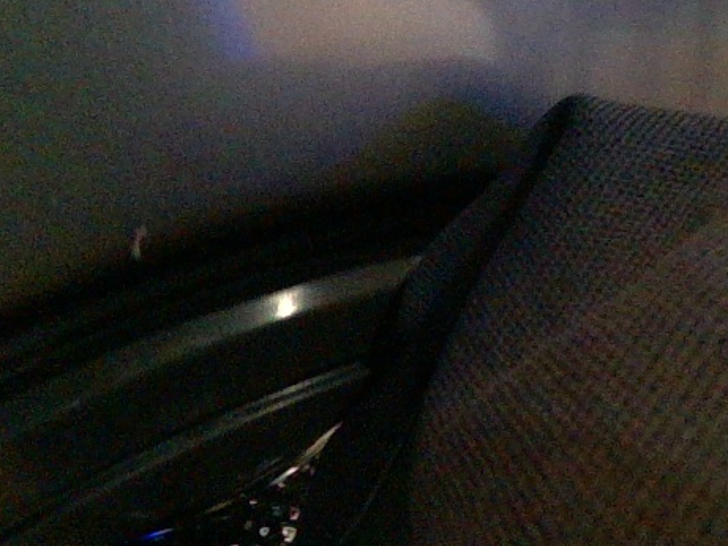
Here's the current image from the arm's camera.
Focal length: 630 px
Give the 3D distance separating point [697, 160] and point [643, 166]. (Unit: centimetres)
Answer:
About 0.6 centimetres.
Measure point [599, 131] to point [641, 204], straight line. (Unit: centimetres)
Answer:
About 1.3 centimetres.
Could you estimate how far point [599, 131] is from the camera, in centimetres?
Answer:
7.8 centimetres from the camera.
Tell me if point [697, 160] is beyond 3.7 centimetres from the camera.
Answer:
yep
